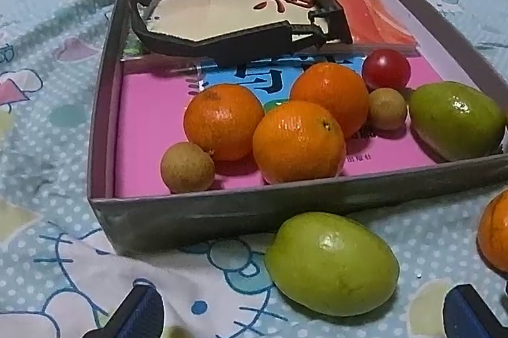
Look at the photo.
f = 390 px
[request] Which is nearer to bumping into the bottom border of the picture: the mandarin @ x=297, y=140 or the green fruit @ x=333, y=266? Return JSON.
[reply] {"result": "the green fruit"}
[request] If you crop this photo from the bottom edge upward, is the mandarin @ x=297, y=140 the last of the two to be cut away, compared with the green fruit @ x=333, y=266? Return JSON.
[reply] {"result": "yes"}
